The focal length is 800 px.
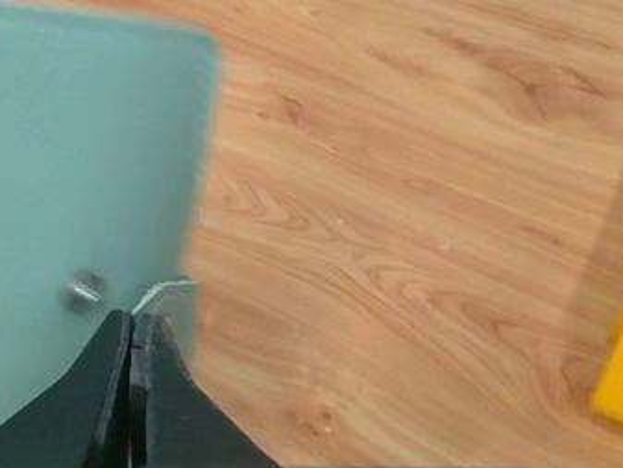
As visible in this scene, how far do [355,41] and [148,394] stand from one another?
20.43 inches

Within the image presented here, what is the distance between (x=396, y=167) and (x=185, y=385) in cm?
43.3

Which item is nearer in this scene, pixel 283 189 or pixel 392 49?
pixel 283 189

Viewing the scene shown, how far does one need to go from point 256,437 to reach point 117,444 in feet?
1.175

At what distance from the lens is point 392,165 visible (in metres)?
0.530

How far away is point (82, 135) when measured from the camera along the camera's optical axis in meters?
0.140

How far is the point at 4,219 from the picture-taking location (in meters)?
0.137

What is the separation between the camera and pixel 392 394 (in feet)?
1.458

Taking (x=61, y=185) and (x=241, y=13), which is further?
(x=241, y=13)

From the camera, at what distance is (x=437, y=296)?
1.567ft

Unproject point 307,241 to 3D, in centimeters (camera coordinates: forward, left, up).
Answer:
(49.9, 0.4, -0.5)

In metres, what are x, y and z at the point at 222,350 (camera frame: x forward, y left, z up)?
(0.459, 0.052, -0.067)

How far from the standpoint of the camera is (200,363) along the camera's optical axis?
1.495 feet

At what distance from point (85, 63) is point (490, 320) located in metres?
0.366

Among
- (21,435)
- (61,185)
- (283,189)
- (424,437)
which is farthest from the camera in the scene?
(283,189)

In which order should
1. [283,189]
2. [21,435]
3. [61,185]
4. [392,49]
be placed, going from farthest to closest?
[392,49] → [283,189] → [61,185] → [21,435]

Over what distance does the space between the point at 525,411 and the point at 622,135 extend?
7.88 inches

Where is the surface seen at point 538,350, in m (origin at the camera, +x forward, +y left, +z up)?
(0.459, -0.120, -0.063)

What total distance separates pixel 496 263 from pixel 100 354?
0.395m

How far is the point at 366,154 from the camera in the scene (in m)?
0.536

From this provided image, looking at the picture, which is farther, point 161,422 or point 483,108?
point 483,108

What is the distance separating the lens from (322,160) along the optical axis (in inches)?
21.03

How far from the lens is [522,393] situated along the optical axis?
1.461 ft
